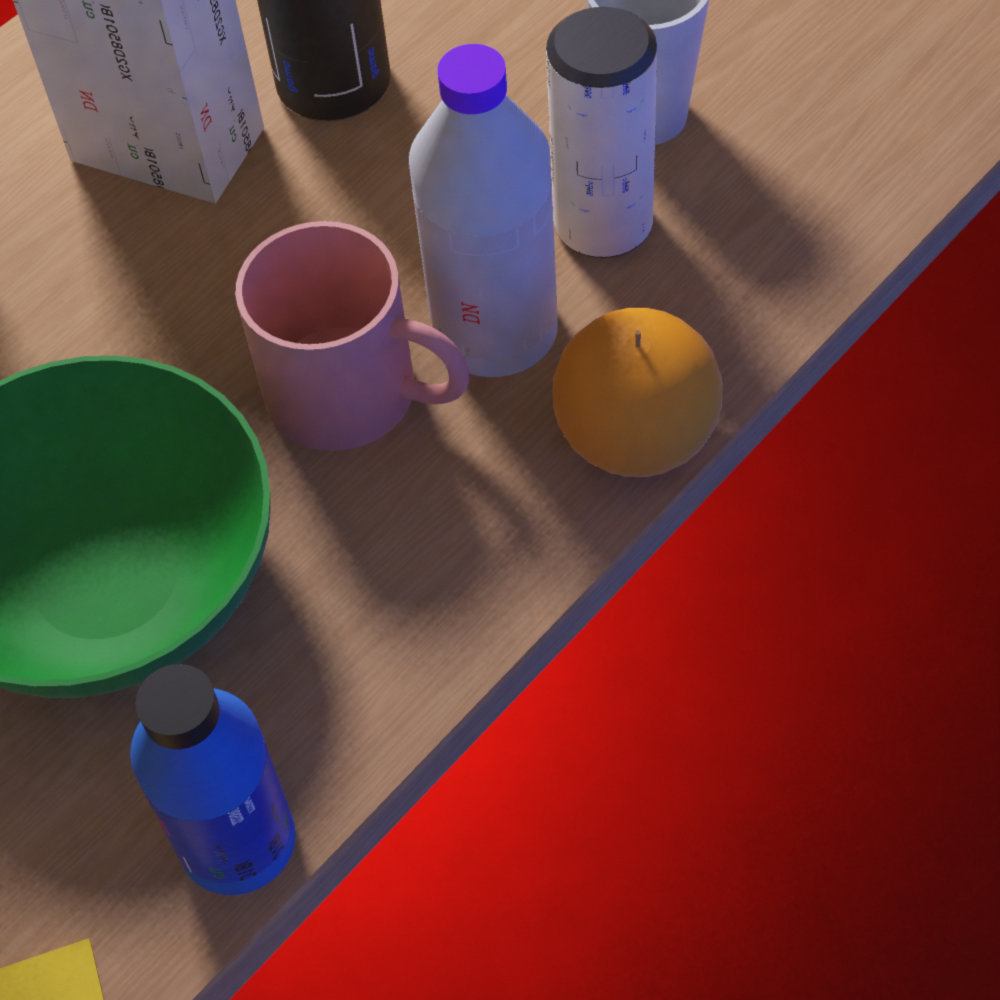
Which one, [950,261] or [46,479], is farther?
[950,261]

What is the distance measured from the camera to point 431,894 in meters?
1.54

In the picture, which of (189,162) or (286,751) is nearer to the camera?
(286,751)

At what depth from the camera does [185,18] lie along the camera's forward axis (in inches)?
37.10

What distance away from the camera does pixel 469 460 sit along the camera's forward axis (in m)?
0.94

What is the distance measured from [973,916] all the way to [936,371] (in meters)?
0.54

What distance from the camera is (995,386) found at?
1.78 m

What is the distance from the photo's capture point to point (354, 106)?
3.467 feet

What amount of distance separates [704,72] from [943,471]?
0.76 m

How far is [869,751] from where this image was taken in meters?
1.59

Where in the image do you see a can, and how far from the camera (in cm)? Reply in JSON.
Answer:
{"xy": [602, 129], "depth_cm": 91.7}

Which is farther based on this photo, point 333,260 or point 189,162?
point 189,162

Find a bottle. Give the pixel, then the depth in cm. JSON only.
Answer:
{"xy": [210, 782], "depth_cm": 73.9}

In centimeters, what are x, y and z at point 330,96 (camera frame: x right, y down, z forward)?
(-9.4, -22.3, 104.6)

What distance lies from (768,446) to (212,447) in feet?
3.05

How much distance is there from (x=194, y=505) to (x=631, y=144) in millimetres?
278

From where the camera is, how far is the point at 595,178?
947mm

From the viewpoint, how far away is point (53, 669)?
2.874 ft

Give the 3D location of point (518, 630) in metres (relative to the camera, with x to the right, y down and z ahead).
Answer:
(0.009, 0.061, 0.887)
